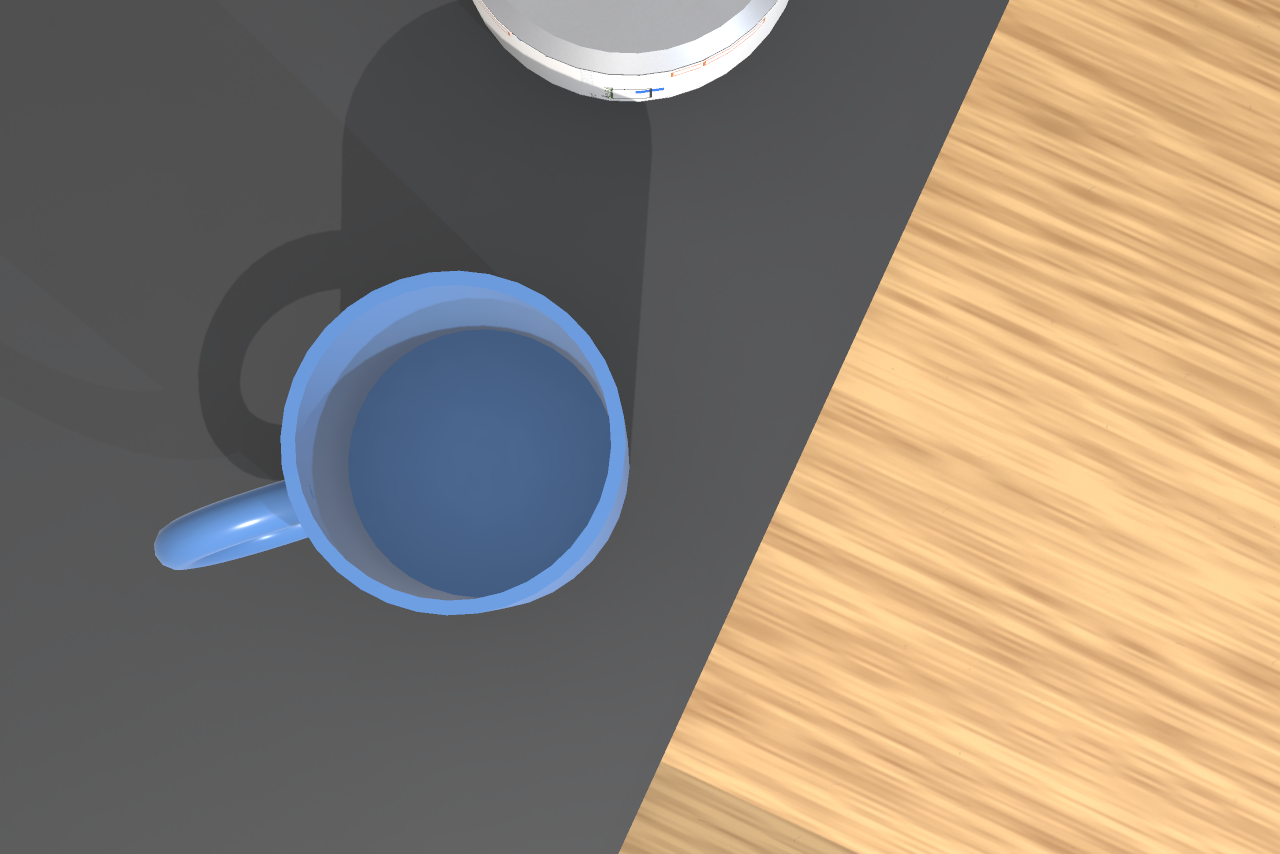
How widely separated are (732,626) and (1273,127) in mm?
341

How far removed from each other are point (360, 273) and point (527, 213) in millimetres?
44

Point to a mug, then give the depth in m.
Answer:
[437, 451], 0.496 m

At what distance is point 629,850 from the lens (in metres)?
0.92

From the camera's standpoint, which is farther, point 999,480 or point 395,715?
point 999,480

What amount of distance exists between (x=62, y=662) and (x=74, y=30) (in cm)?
15.6

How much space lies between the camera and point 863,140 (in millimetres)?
505

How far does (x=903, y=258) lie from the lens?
3.095 feet

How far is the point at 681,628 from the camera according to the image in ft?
1.63

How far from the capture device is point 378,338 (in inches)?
18.01

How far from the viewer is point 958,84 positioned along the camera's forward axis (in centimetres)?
50.6

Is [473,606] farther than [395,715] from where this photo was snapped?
No

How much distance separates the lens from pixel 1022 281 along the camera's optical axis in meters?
0.94

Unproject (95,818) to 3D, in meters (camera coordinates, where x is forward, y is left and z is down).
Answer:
(0.493, 0.131, 0.094)

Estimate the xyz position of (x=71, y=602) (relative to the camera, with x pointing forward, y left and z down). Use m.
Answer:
(0.497, 0.138, 0.043)

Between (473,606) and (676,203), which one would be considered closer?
(473,606)

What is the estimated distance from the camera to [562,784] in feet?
1.62

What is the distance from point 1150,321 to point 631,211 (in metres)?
0.50
